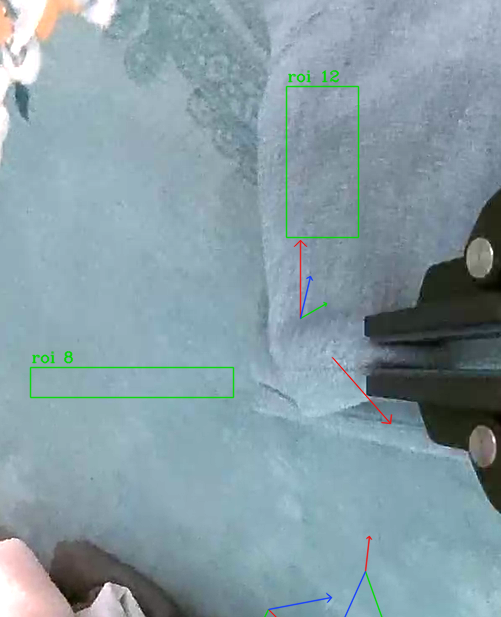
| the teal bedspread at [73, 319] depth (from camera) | 23.8cm. |
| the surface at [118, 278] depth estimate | 22.5cm. |
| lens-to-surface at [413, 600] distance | 22.2cm. |
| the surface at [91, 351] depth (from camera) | 24.0cm. |
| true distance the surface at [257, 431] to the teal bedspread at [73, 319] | 10.2cm. |
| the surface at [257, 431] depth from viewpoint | 22.3cm. |
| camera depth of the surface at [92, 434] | 25.3cm. |
